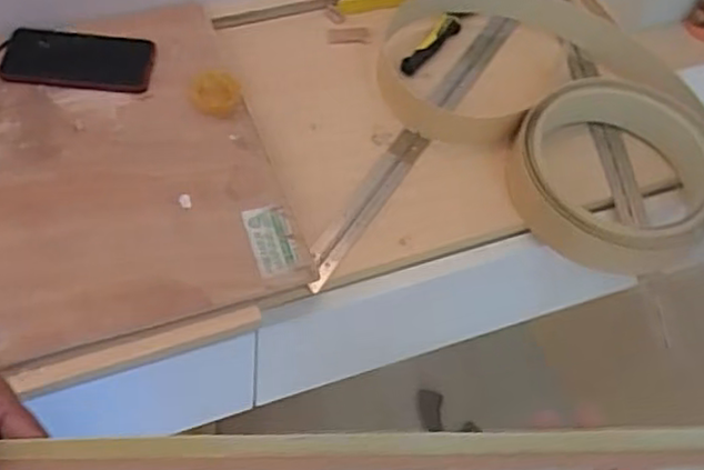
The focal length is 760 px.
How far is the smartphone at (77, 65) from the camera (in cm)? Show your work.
Edges: (2, 55), (153, 68)
True size across the line of sight ~ 16.5 cm
Size in pixels = sqrt((153 - 2)**2 + (68 - 55)**2) = 152 px
Distance from the camera = focal length * true size / size in pixels = 760 * 16.5 / 152 = 82.5 cm
